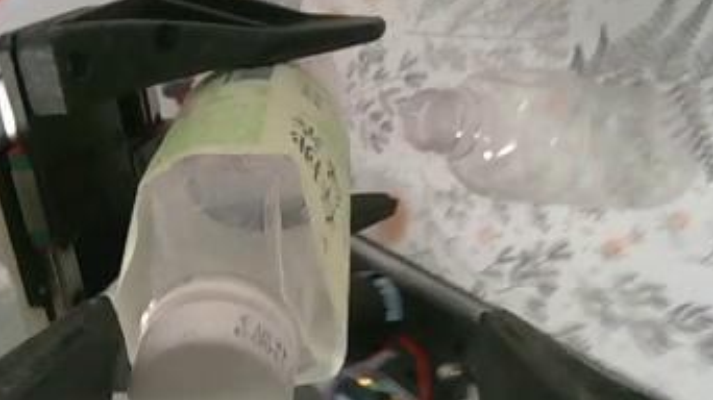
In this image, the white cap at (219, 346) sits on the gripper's left.
